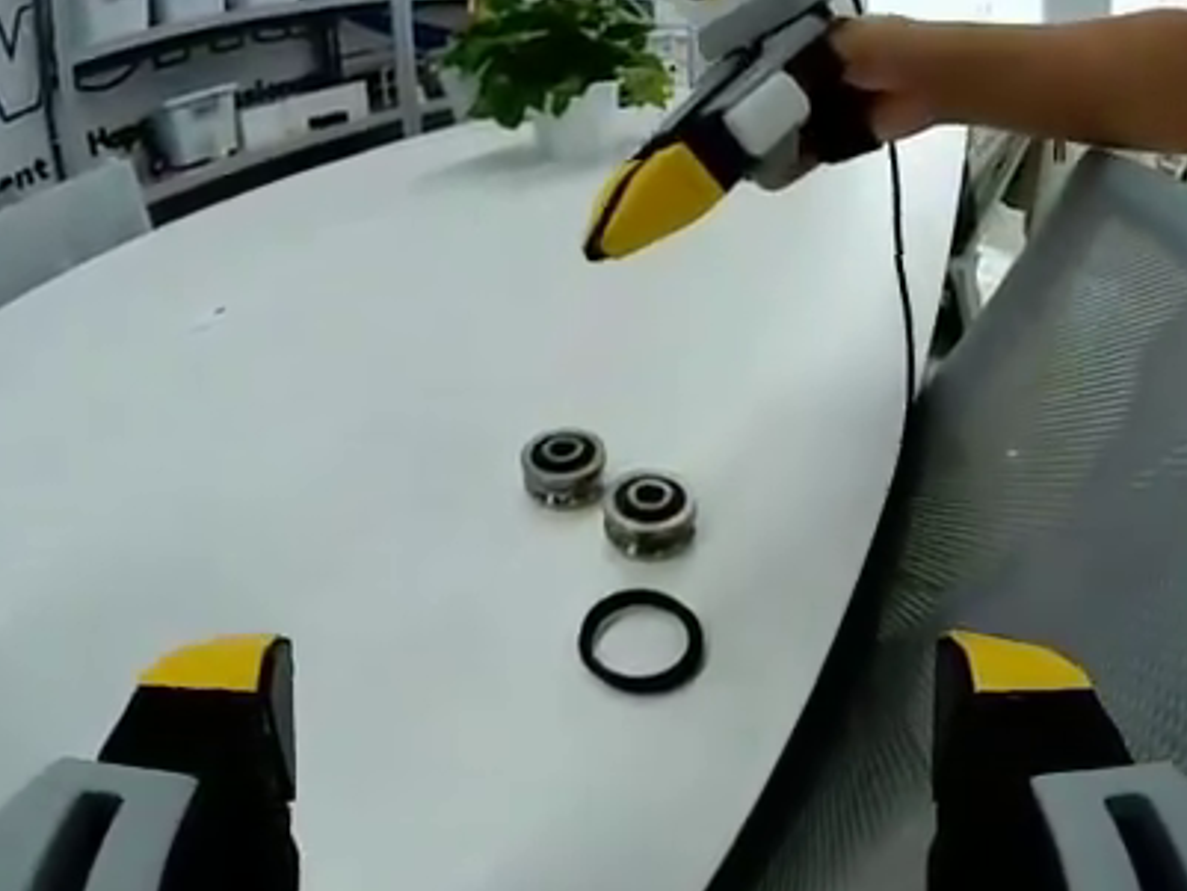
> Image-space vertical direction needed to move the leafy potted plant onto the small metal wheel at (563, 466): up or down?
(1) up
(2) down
2
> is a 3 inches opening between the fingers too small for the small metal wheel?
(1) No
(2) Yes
1
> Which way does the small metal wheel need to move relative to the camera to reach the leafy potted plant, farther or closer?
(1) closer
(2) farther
2
